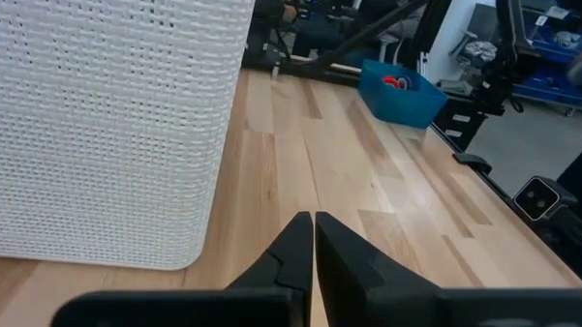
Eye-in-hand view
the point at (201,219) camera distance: 21.8 centimeters
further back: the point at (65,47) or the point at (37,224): the point at (37,224)
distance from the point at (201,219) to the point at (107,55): 11.8 centimeters
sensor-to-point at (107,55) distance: 14.3 centimeters
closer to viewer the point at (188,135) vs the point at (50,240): the point at (188,135)
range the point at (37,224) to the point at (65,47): 12.8 centimeters
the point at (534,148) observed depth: 318.0 centimeters
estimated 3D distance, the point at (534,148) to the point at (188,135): 393.2 centimeters
